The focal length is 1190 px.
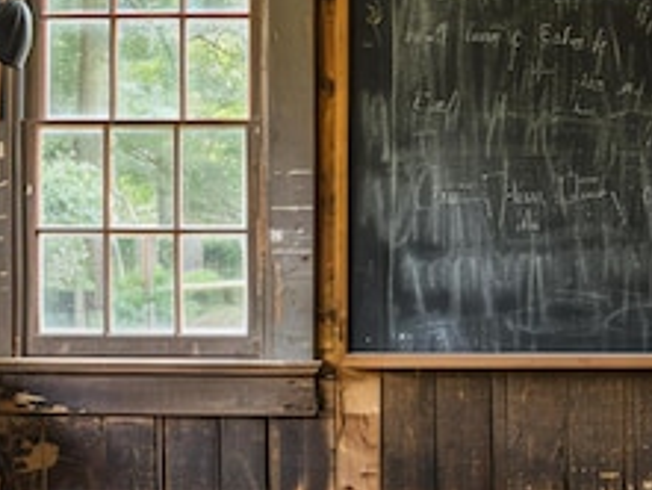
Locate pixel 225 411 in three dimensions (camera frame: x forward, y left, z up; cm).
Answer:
(395, 31, -53)

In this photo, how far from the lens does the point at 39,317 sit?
412 centimetres

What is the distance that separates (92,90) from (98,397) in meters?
0.99

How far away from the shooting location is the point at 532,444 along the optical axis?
378 cm

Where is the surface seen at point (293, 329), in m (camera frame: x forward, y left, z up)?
(3.91, 0.09, -0.27)

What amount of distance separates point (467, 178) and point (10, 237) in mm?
1480

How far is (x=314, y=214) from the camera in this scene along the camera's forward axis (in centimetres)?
388

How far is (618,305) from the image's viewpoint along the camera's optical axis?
3.68 m

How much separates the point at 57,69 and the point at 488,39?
55.4 inches

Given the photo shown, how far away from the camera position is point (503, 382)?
12.5ft

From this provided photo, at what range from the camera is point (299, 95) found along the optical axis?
3868mm

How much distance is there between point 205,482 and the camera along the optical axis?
158 inches

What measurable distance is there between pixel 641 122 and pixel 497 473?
1.22 metres

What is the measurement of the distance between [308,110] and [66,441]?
133cm

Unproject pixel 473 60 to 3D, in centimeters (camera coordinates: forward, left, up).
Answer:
(376, -47, 59)

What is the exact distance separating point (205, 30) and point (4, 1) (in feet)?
1.96

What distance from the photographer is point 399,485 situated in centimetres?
388

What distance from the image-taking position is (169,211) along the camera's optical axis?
158 inches
